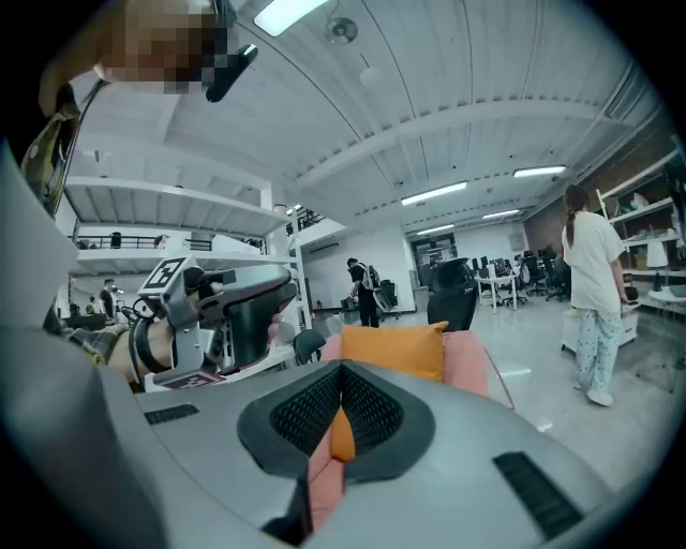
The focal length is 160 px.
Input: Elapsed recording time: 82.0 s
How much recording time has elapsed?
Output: 82.0 seconds
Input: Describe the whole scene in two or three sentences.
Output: A fisheye view shows a bright, open indoor workspace with a pale ceiling, strip lights, white shelving, desks and office chairs. An orange cushion rests on something pink just beyond the gripper, and another handheld device is visible on the left. Several people are around the room, including one standing on the right with their back to the camera.
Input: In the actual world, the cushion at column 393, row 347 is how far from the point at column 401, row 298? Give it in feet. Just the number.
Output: 14.4
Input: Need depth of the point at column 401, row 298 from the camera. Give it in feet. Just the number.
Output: 15.0
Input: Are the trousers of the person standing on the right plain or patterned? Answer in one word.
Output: Patterned
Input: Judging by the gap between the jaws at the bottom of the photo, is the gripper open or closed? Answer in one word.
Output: Open
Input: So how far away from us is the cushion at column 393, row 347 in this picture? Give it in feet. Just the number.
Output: 1.6
